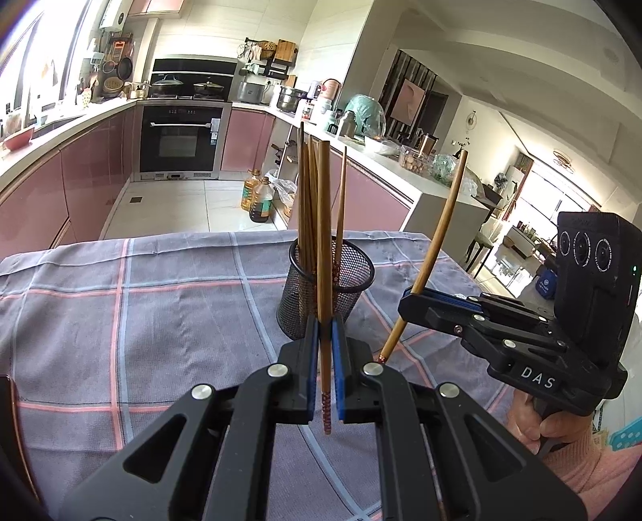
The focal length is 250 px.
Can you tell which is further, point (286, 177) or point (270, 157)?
point (270, 157)

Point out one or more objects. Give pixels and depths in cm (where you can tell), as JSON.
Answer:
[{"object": "black mesh cup", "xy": [355, 281]}, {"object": "checked tablecloth", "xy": [161, 321], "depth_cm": 21.9}]

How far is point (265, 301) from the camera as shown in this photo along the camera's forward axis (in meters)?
0.296

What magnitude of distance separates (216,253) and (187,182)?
216.4 cm

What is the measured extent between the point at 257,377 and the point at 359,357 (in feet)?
0.128

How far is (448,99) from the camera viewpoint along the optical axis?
3.384 meters

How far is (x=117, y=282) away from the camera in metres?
0.228

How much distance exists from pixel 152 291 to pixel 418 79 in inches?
168.00

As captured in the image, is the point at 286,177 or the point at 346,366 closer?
the point at 346,366

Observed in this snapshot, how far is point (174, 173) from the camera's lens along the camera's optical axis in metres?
1.932

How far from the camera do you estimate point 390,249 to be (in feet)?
1.631

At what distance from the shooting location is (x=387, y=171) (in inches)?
32.05

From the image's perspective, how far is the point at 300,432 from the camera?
181mm

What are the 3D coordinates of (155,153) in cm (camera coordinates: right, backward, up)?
(-151.9, -170.5, 95.7)

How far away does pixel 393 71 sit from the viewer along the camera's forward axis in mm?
2724

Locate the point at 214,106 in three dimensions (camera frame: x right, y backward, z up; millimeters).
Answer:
(-947, -1712, 1337)

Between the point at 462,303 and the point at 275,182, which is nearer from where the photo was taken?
the point at 462,303

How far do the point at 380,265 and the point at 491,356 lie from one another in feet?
1.110
